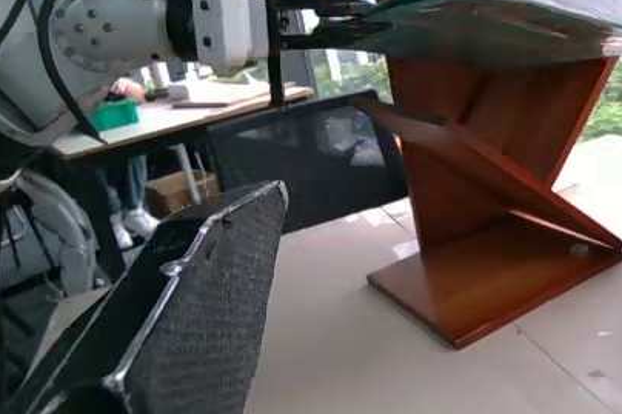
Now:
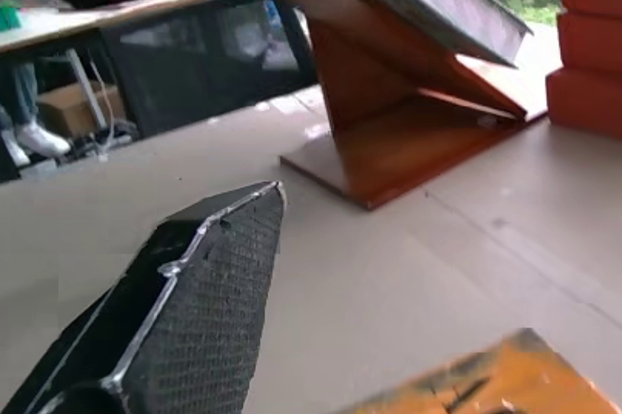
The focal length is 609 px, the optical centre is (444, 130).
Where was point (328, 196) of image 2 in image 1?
[414, 326]
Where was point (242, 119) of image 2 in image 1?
[332, 230]
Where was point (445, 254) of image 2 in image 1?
[541, 409]
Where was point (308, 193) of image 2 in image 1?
[393, 320]
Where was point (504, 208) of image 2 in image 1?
[602, 353]
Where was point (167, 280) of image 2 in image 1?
on the gripper
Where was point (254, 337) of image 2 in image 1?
on the gripper
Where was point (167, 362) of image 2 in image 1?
on the gripper
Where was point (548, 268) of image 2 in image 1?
out of view
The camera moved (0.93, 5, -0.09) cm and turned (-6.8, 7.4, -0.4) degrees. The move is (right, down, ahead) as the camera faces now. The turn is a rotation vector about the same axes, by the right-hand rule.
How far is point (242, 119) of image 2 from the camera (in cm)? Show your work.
Same point in image 1: (332, 230)
Lens distortion: small
With the camera's turn undone = (332, 230) rotated by (6.8, -7.4, 0.4) degrees = (250, 158)
Shift in y = 158 - 119 = 39 px
Pixels from centre = 158 - 130 = 28 px
Depth = (focal length * move down - pixels from centre * move ahead) / shift = (609 * 5 - 28 * (-0.09)) / 39 = (3045 - (-2.52)) / 39 = 3047.52 / 39 = 78.1 cm
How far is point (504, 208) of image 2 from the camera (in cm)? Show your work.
Same point in image 1: (602, 353)
Lens distortion: small
With the camera's turn undone = (602, 353) rotated by (6.8, -7.4, 0.4) degrees = (515, 271)
Shift in y = 271 - 208 = 63 px
Pixels from centre = 271 - 130 = 141 px
Depth = (focal length * move down - pixels from centre * move ahead) / shift = (609 * 5 - 141 * (-0.09)) / 63 = (3045 - (-12.69)) / 63 = 3057.69 / 63 = 48.5 cm
